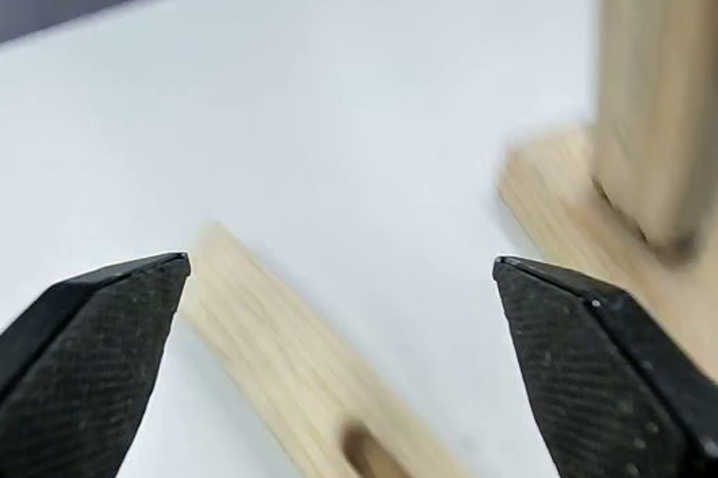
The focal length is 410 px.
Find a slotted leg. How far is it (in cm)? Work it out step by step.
Location: (323, 428)
Opposite edges: (293, 462), (381, 379)
Apparent size = sqrt((381 - 293)**2 + (462 - 379)**2) = 121 px
True size ~ 4.1 cm
Depth = focal length * true size / apparent size = 410 * 4.1 / 121 = 13.9 cm
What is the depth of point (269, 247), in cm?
21.3
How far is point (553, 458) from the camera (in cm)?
7.4
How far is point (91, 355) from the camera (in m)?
0.064
